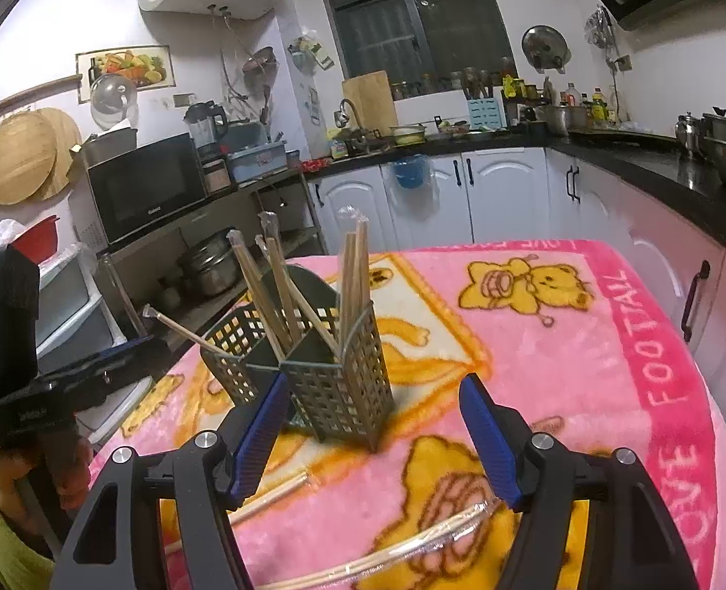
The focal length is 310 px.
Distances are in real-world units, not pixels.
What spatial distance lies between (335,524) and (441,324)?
0.29 meters

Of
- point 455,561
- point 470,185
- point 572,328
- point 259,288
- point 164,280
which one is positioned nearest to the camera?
point 455,561

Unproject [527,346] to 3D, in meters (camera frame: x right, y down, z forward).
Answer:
(0.195, 0.061, 0.328)

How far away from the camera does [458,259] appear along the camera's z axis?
57.9 cm

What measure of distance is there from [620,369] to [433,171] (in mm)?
1336

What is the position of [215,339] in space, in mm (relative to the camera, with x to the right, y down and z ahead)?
(-161, 48, 310)

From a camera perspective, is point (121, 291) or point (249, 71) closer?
point (121, 291)

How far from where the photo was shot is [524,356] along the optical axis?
31.7 centimetres

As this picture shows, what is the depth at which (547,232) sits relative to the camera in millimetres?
1328

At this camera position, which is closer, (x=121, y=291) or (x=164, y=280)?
(x=121, y=291)

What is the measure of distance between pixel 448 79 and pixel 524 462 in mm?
2158

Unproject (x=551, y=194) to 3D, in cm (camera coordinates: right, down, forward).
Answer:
(87.0, -47.2, 119.6)

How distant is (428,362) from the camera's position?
357 mm

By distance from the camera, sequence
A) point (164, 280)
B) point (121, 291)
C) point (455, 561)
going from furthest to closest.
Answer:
point (164, 280) > point (121, 291) > point (455, 561)

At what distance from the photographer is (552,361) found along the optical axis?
0.970 ft

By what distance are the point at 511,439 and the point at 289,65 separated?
217.8 cm

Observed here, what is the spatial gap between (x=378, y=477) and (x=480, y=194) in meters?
1.41

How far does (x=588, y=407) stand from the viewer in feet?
0.75

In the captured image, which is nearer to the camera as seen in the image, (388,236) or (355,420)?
(355,420)

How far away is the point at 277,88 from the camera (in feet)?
5.38

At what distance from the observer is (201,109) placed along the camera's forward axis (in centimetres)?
100.9

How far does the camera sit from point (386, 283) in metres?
0.56

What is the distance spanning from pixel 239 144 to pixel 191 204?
0.66 meters
